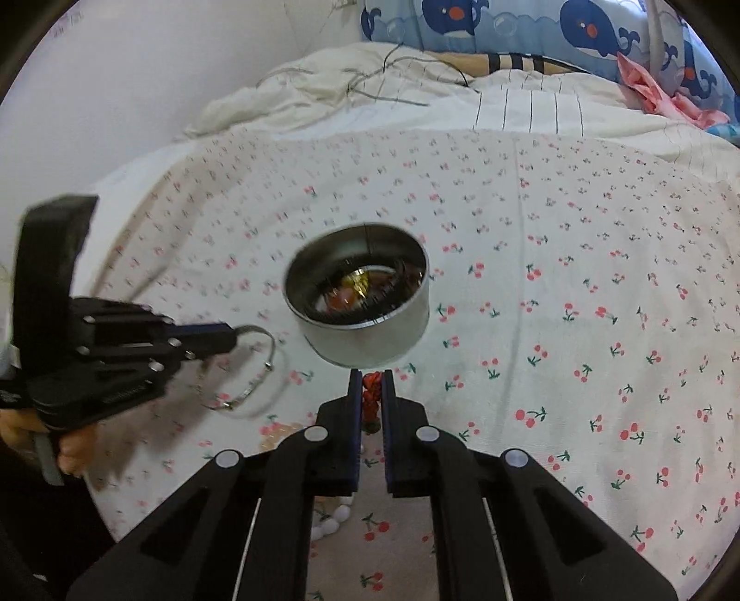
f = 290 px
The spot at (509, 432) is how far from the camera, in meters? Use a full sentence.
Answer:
The distance from the camera to the spot at (509, 432) is 0.135 metres.
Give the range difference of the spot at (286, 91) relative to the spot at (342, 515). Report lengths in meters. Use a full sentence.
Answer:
The depth offset of the spot at (286, 91) relative to the spot at (342, 515) is 0.479 metres.
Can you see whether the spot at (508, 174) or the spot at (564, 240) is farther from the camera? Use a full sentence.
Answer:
Seen from the camera, of the spot at (508, 174) and the spot at (564, 240) the further one is the spot at (508, 174).
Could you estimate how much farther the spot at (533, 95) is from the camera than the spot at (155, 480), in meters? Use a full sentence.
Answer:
The distance from the camera to the spot at (533, 95) exceeds that to the spot at (155, 480) by 0.261 metres.
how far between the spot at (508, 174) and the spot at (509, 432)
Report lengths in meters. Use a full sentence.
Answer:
The 3D distance between the spot at (508, 174) and the spot at (509, 432) comes to 0.295 metres.
